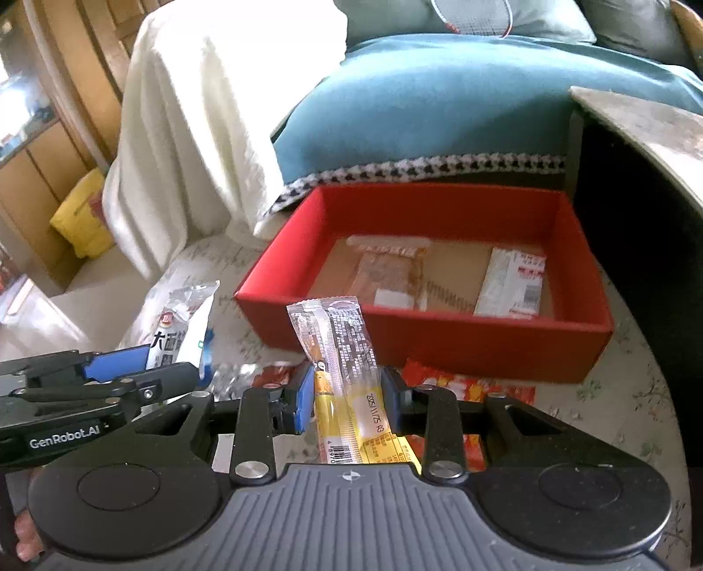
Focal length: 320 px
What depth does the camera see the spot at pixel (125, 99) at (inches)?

12.9 inches

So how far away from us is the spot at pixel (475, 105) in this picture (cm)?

28.6 centimeters

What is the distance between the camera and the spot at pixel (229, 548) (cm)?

3.6 centimeters

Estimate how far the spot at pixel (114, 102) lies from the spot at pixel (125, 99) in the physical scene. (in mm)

1648 millimeters

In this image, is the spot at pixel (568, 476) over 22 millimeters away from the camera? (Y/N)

Y

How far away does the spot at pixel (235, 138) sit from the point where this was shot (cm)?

31.5 centimeters

